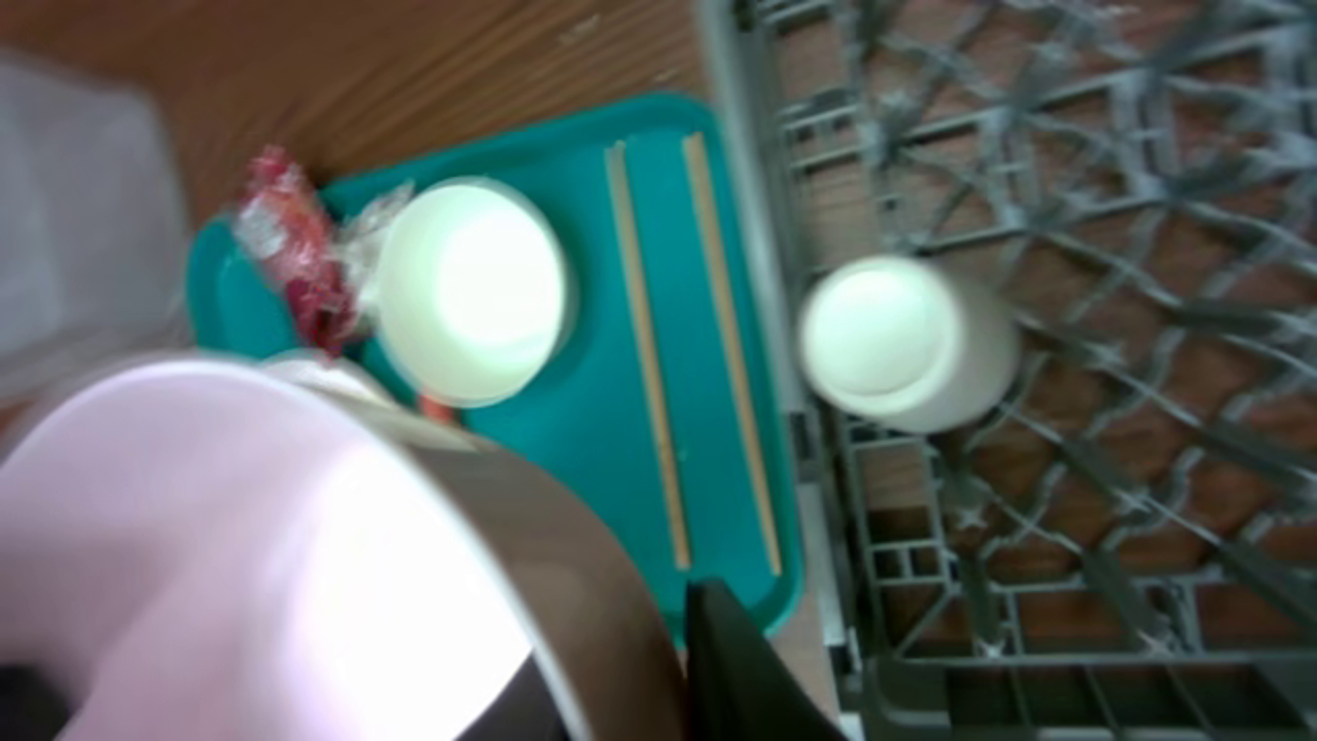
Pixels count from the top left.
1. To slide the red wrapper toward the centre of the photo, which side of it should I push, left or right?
Left
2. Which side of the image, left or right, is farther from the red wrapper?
Right
